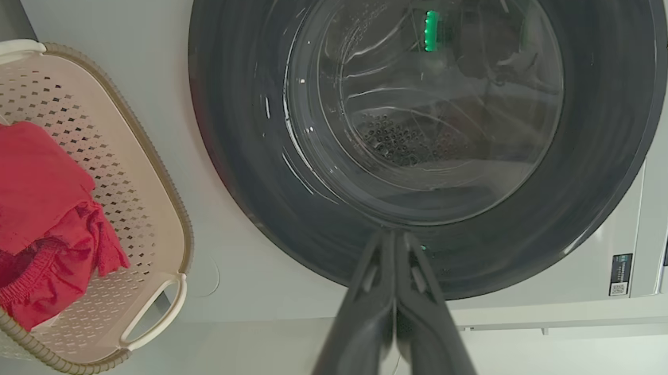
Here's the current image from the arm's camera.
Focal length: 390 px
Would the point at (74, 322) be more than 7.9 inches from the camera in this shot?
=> Yes.
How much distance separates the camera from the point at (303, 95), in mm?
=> 443 millimeters.
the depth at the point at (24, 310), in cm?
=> 35.7 centimeters.
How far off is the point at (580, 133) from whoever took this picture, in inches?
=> 14.4 inches.
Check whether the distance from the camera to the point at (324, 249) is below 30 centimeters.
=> No.
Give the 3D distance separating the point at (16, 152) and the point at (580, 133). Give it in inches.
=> 19.8 inches.
